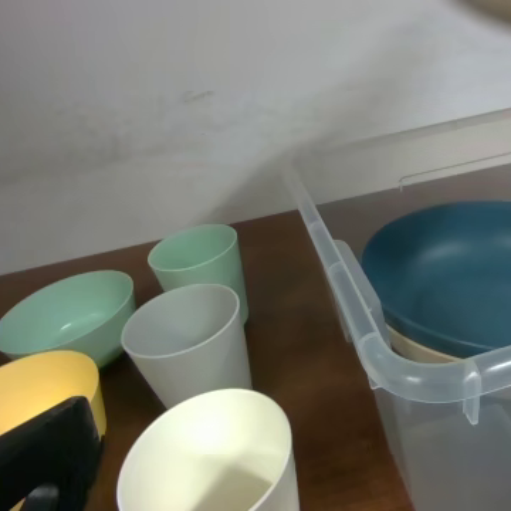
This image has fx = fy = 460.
Would you say the white cup at column 183, row 334 is left or right of the gripper?
A) right B) left
Answer:
B
By how much, and which way, is the yellow bowl at column 39, row 381 off to the side of the gripper?
A) left: 21.1 cm B) right: 21.1 cm
Answer:
A
Find the distance between the yellow bowl at column 39, row 381 and the camera.
A) 34.0 cm B) 22.3 cm
Answer:
A
